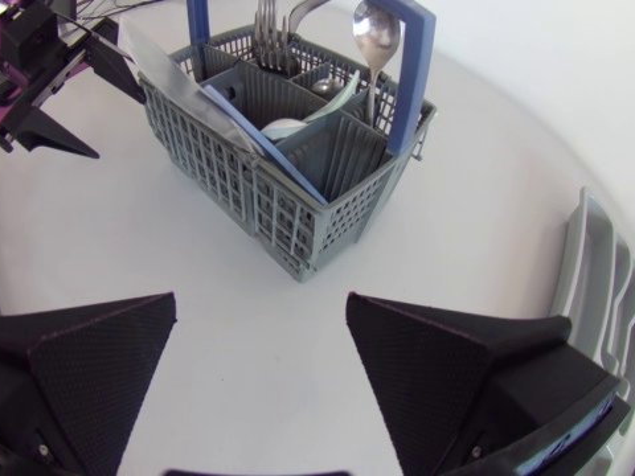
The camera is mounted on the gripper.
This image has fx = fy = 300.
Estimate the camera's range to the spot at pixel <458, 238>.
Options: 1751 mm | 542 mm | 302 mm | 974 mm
302 mm
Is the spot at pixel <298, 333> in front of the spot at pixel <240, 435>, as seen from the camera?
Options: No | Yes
No
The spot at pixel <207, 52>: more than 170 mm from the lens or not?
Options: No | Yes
Yes
